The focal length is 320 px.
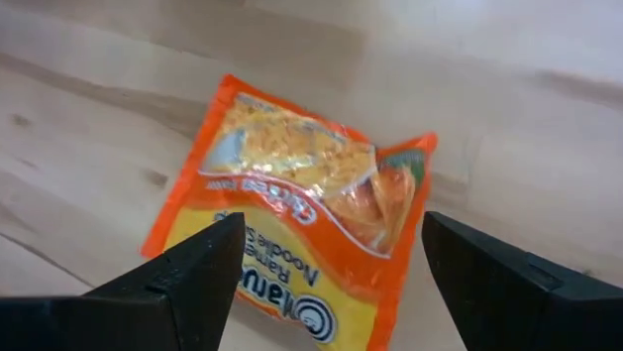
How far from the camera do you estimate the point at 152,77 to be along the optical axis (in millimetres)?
240

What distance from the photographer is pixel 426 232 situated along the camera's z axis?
107mm

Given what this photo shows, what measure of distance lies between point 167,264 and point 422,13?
0.21m

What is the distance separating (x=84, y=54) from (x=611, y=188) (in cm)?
36.5

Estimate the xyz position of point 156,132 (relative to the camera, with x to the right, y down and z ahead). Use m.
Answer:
(-0.110, -0.031, 0.230)

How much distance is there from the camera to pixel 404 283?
0.17m

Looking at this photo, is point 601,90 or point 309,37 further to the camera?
point 309,37

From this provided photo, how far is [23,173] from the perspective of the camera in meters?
0.25

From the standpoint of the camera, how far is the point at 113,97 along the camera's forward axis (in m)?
0.24

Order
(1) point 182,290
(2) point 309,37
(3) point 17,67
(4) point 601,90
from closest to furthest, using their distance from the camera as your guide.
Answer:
(1) point 182,290 → (4) point 601,90 → (2) point 309,37 → (3) point 17,67

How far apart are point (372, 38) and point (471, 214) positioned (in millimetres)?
124

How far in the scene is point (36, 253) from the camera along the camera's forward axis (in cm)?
23.3

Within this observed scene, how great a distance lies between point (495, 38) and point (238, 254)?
0.19 metres

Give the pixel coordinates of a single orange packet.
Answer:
(297, 221)

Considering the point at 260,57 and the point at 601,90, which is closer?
the point at 601,90

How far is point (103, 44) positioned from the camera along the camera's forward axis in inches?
10.14

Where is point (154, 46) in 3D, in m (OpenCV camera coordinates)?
(-0.120, -0.098, 0.246)

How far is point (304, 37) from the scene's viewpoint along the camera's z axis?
21.9 cm
